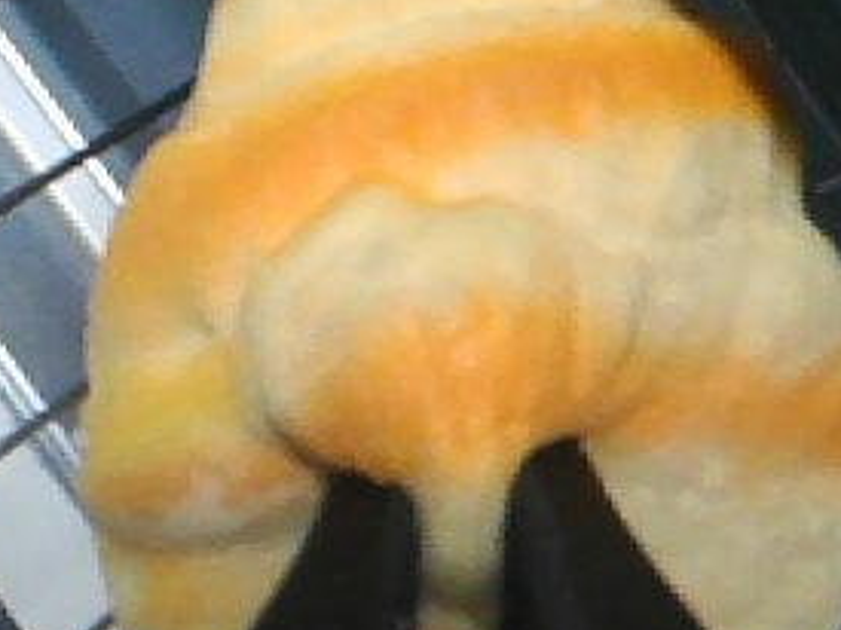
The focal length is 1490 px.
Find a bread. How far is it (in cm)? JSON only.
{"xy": [466, 212], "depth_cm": 11.5}
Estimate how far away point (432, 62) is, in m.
0.124
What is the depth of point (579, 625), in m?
0.086
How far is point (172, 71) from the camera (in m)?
0.240
